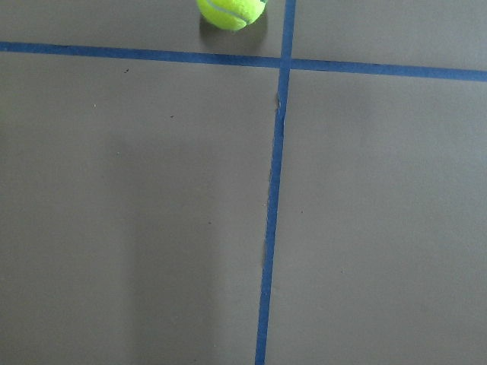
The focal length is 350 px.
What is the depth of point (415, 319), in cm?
35.7
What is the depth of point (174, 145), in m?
0.359
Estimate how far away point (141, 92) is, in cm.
35.8
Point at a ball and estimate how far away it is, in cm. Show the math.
Location: (230, 11)
Opposite edges: (202, 15), (261, 15)
Apparent size = 261 - 202 = 59 px
Real size: about 5.3 cm
Distance from the camera = focal length * real size / apparent size = 350 * 5.3 / 59 = 31.4 cm
